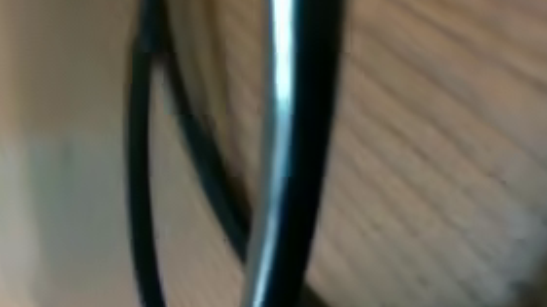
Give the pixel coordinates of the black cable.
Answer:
[281,158]

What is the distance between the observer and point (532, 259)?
61 mm

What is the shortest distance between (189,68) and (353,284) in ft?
0.182

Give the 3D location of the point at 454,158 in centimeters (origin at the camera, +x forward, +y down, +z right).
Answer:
(6.8, 0.1, 1.9)

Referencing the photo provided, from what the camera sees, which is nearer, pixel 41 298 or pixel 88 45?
pixel 88 45

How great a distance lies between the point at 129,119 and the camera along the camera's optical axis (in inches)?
5.45

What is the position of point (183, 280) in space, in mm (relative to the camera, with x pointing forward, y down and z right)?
(132, 27, -19)

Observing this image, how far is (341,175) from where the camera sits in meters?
0.084

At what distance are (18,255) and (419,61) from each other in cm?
29.8

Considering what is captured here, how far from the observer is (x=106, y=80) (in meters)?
0.163

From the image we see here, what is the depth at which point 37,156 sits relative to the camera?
246 mm

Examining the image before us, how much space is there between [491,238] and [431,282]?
1.0cm

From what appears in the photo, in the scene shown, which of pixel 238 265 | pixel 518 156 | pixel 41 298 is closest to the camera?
pixel 518 156

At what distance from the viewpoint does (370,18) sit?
0.252 ft

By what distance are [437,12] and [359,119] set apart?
0.67 inches

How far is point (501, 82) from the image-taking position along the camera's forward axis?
0.062 meters

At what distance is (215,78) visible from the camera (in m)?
0.111

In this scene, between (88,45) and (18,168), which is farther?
(18,168)
